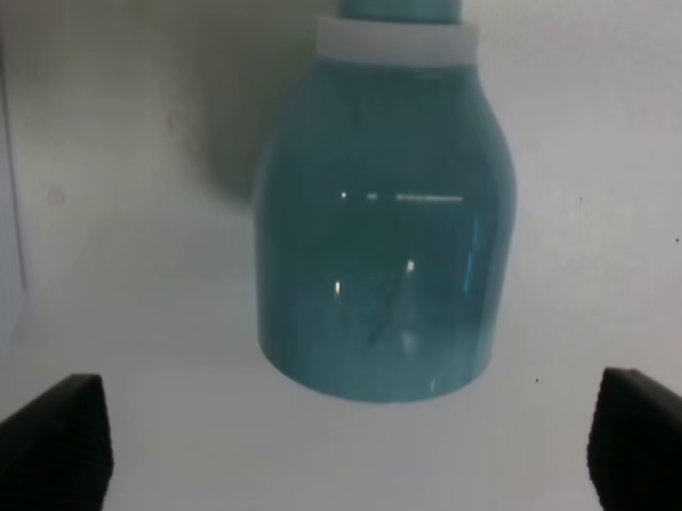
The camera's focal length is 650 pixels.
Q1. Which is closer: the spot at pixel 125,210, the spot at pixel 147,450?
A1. the spot at pixel 125,210

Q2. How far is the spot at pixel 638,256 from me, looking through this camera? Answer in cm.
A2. 22.4 cm

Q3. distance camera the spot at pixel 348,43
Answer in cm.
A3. 19.6 cm

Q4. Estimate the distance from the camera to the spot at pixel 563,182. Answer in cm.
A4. 21.4 cm

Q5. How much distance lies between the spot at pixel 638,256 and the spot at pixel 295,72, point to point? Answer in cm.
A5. 13.1 cm

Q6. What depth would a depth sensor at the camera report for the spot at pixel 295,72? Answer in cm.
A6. 20.0 cm

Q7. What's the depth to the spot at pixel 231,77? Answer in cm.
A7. 20.0 cm

